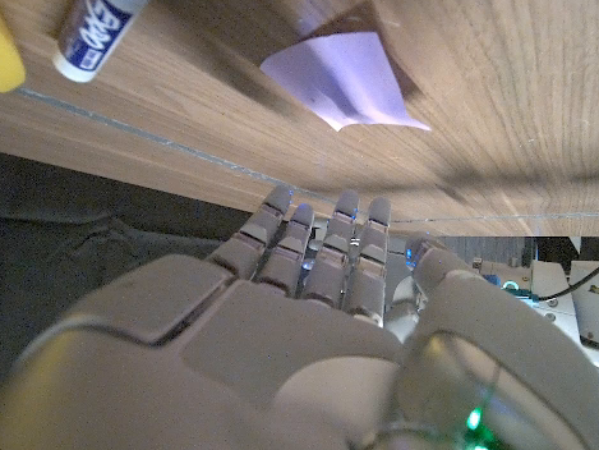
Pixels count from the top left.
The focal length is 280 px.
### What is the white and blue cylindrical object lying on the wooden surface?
It looks like an Expo dry-erase marker.

### distance pixel (199, 244) and the marker seen at (102, 31)
Tell me briefly.
The distance is about 0.483 m.

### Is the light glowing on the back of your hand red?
No, the light glowing on your hand is green.

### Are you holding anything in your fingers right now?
No, I don't appear to be holding anything.

### How far back from the lens is the marker seen at (102, 31)? Tell me briefly.
The depth is 0.139 m.

### Please tell me the depth of pixel (101, 21) as seen from the camera. Tell me briefly.
Somewhere near 0.134 m.

### Does pixel (116, 124) lie beyond 0.7 m of the camera? True or false?
False.

